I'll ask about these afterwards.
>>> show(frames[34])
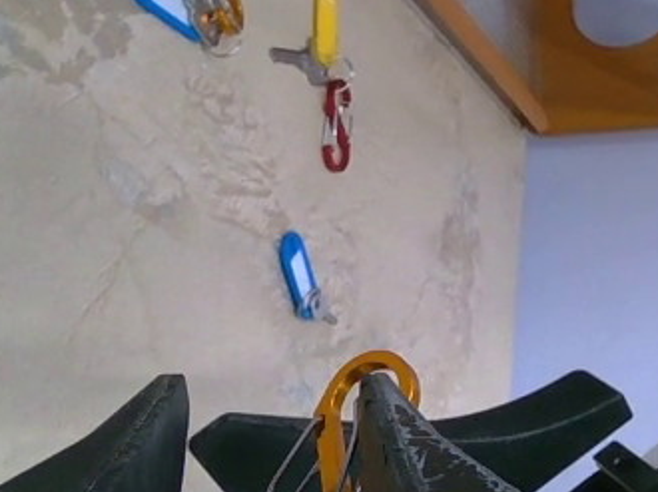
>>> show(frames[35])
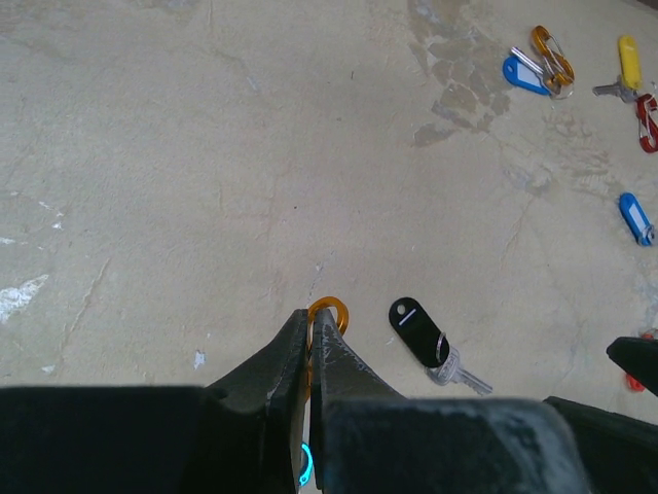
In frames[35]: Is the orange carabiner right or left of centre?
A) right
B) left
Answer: A
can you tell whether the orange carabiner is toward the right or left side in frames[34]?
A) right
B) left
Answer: B
